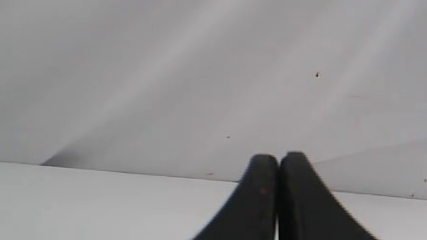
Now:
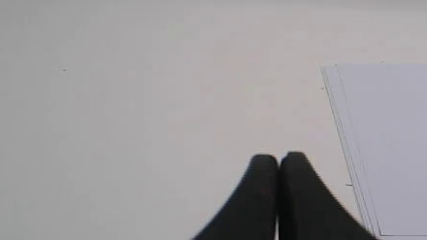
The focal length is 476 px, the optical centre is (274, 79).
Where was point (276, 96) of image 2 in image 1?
out of view
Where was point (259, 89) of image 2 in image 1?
out of view
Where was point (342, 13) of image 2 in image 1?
hidden
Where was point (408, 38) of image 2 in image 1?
out of view
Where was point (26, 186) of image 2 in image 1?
out of view
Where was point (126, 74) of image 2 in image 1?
out of view
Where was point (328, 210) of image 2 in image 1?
on the gripper
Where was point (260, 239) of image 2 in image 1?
on the gripper
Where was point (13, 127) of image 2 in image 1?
out of view
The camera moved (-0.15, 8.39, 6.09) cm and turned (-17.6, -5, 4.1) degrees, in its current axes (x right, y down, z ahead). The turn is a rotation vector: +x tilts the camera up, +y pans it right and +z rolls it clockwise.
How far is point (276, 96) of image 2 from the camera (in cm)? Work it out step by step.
In image 1: out of view, so can't triangulate
Depth by eye ≈ 45.2 cm
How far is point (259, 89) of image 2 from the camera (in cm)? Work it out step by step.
In image 1: out of view, so can't triangulate
Depth by eye ≈ 46.0 cm
